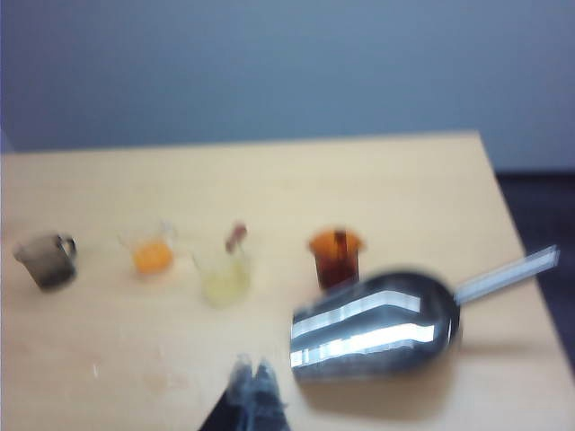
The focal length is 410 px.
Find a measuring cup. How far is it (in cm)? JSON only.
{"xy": [49, 260], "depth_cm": 56.5}
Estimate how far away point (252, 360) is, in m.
0.43
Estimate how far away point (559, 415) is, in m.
0.34
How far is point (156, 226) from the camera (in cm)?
68.5
